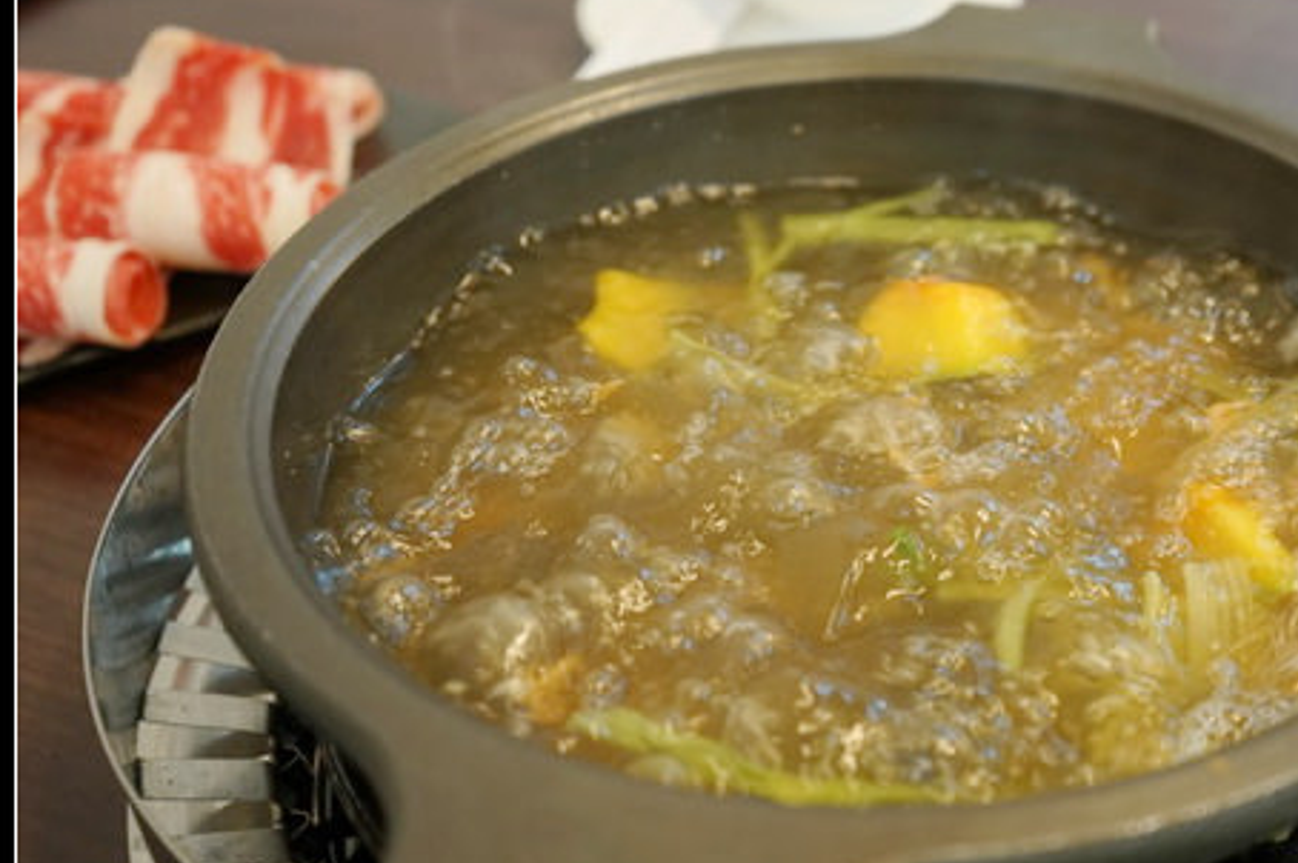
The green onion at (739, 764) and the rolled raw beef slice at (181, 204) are 22.7 cm apart.
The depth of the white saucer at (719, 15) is 63.5 cm.
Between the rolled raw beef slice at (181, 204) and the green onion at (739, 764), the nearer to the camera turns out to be the green onion.
